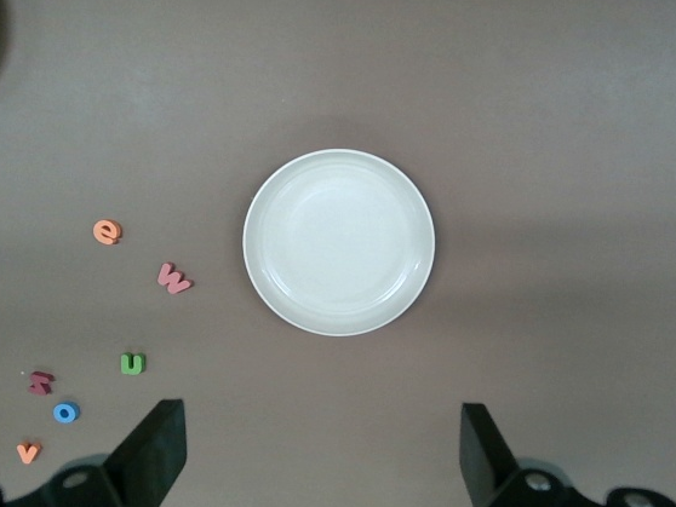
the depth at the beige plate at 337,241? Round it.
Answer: Its depth is about 0.51 meters.
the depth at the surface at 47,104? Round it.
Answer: Its depth is about 0.49 meters.
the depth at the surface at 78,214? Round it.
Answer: Its depth is about 0.52 meters.
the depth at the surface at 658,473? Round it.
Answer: Its depth is about 0.56 meters.
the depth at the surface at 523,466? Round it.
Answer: Its depth is about 0.56 meters.
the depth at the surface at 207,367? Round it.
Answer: Its depth is about 0.55 meters.
